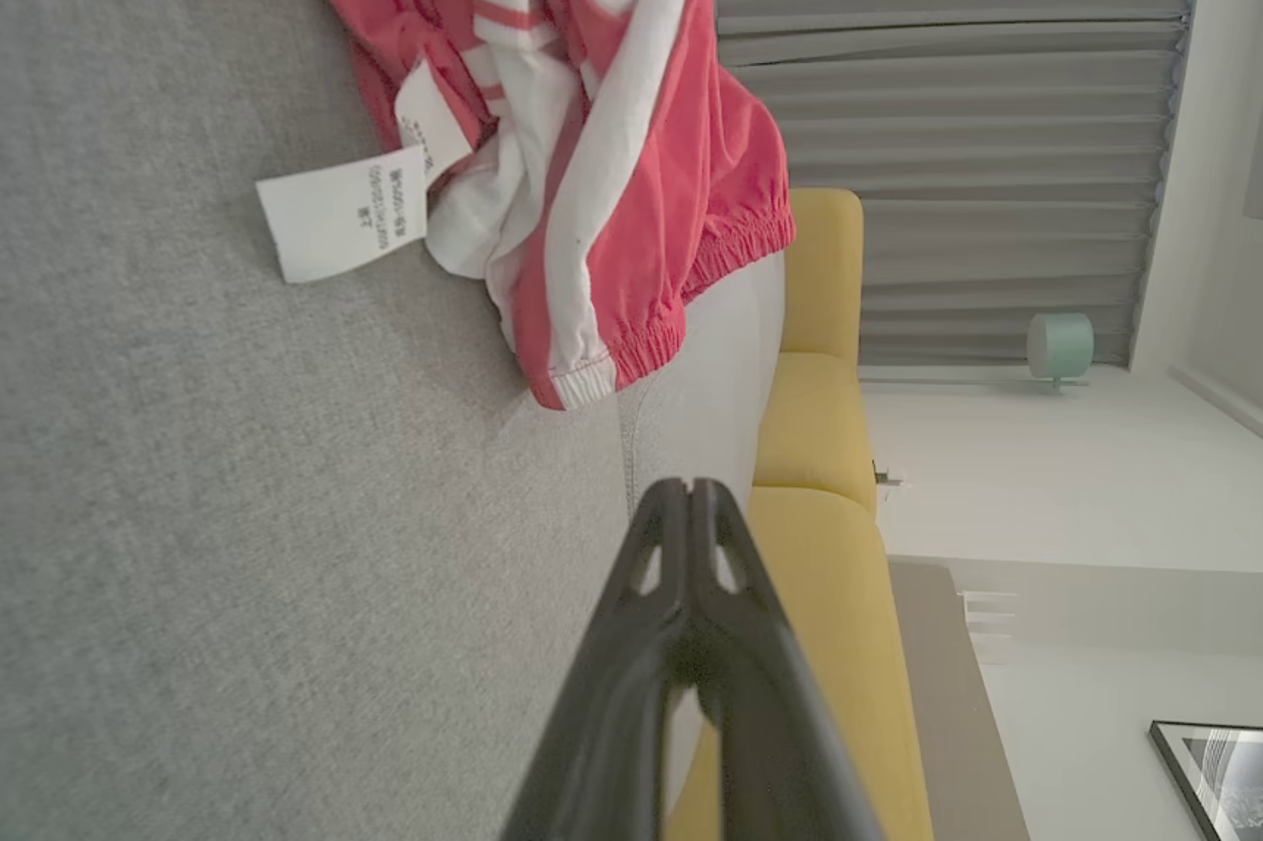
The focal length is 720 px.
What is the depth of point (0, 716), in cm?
10.1
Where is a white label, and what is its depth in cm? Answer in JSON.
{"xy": [342, 210], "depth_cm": 14.6}
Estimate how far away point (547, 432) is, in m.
0.290
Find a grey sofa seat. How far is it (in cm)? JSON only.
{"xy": [187, 523], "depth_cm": 13.0}
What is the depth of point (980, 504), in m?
2.353
